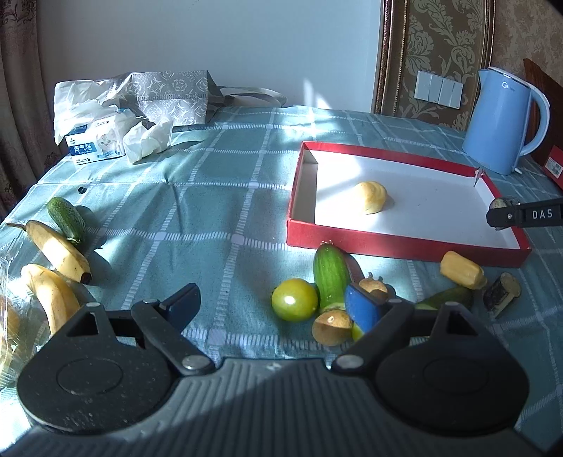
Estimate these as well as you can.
the spot at pixel [302, 102] observed depth:
768 millimetres
the spot at pixel [480, 208] camera range:
310 millimetres
camera-to-spot at pixel [421, 284] distance:
222 millimetres
farther of the spot at pixel [208, 205] and the spot at pixel [463, 271]:
the spot at pixel [208, 205]
depth to the spot at pixel [474, 157]:
455 millimetres
the spot at pixel [315, 288] z-depth:
196 millimetres
distance between the spot at pixel [315, 288] and the spot at pixel [302, 102]:
722 millimetres
